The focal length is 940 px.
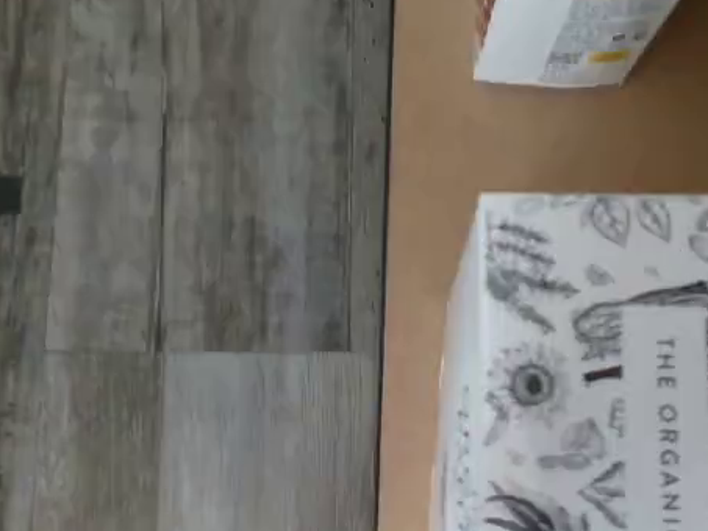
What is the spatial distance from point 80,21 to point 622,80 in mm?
255

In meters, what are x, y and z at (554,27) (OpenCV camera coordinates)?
(0.065, -0.077, 0.301)

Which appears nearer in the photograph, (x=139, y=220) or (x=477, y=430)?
(x=477, y=430)

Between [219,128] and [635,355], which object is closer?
[635,355]

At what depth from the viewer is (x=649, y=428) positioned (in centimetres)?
15.9

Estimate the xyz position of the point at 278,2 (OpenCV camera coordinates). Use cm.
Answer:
(-3.6, -12.6, 45.1)

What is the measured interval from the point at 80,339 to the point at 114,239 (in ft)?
0.154

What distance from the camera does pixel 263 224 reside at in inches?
17.06

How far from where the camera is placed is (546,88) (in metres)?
0.361

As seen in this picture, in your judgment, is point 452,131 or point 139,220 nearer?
point 452,131

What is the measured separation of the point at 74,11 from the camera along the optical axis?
0.453 m

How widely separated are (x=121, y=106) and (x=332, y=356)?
153 mm

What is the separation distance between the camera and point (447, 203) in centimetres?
35.6

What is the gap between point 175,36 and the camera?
1.474 feet

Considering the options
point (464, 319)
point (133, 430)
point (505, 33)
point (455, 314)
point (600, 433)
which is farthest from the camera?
point (133, 430)

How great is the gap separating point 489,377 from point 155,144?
30.8 cm

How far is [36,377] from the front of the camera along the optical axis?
16.75 inches

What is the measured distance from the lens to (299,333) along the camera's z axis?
0.425 metres

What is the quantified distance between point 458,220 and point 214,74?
15.7 cm

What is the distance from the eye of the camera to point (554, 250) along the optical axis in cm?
16.8

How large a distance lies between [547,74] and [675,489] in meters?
0.217

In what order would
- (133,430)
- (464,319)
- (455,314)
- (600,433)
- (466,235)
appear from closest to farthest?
(600,433)
(464,319)
(455,314)
(466,235)
(133,430)

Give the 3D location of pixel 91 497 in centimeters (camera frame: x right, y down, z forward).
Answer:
(-11.2, 9.9, 41.7)
